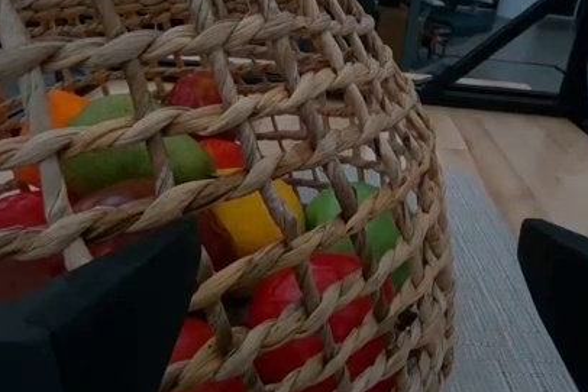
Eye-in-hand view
If this photo were printed on clear film and viewed from the back, would the produce at x=280, y=290 be on the right or left of the green pear at x=383, y=235?
Right
Were the wrist camera rolled upside down about its lens axis, would the produce at x=280, y=290 show up to the left or right of the green pear at x=383, y=235?
Right
